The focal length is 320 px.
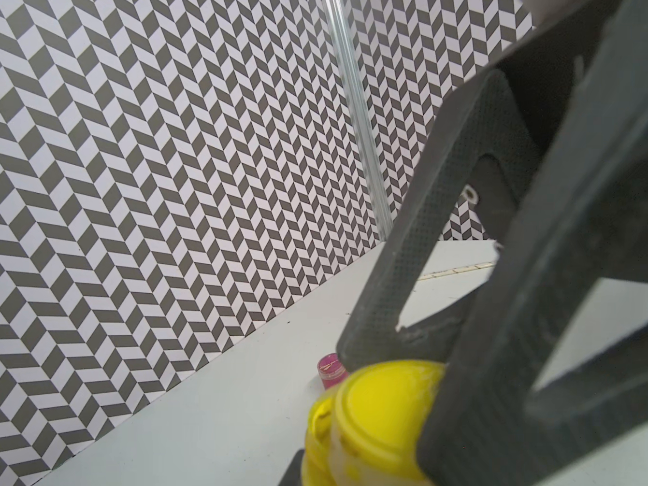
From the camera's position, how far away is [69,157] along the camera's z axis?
44.9 centimetres

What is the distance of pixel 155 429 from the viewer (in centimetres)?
41.7

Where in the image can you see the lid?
(381,414)

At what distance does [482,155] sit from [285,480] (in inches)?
3.67

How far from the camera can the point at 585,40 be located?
0.228ft

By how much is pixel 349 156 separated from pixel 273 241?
11.22 inches

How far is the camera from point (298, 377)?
0.418 meters

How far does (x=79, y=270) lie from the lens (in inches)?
17.82

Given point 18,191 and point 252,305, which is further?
point 252,305

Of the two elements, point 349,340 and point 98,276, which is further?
point 98,276

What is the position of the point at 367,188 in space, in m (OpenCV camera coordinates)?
(0.120, -0.125, 0.834)

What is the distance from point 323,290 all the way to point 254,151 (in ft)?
0.926

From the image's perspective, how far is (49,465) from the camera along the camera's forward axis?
0.425 metres

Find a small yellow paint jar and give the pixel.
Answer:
[325,484]

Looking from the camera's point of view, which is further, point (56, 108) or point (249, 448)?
point (56, 108)

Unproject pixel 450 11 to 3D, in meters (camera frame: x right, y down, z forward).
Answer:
(0.229, -0.382, 0.595)

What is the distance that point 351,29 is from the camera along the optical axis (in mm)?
731

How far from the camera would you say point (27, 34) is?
425 mm

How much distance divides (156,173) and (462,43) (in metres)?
0.561
